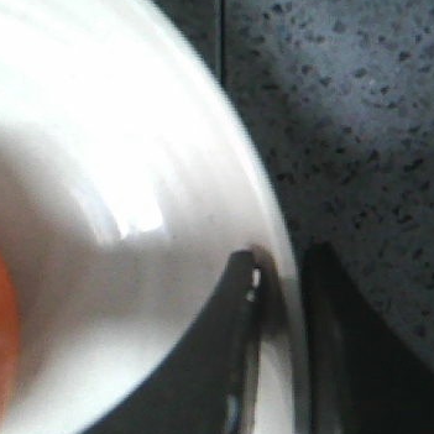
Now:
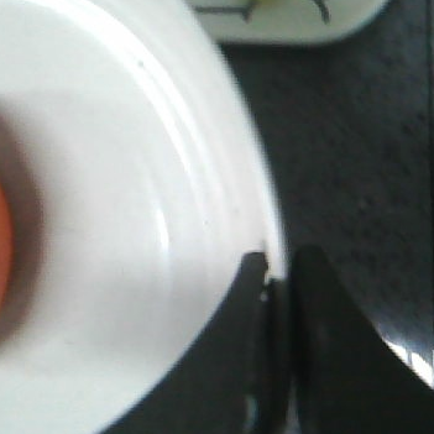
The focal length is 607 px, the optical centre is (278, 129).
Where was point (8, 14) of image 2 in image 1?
out of view
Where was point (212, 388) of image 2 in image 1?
on the gripper
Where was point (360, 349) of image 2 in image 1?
on the gripper
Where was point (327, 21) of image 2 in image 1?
out of view
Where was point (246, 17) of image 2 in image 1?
out of view
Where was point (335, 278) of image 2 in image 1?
on the gripper
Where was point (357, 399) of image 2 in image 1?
on the gripper
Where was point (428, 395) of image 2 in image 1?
on the gripper
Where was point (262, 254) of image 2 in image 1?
on the gripper
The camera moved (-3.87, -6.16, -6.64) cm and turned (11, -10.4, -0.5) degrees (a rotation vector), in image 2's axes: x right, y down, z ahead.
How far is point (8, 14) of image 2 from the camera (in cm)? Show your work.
In image 1: out of view, so can't triangulate
Estimated depth ≈ 15.8 cm
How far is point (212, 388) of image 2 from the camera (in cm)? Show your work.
In image 1: it moves with the camera, so can't triangulate
Estimated depth ≈ 7.1 cm
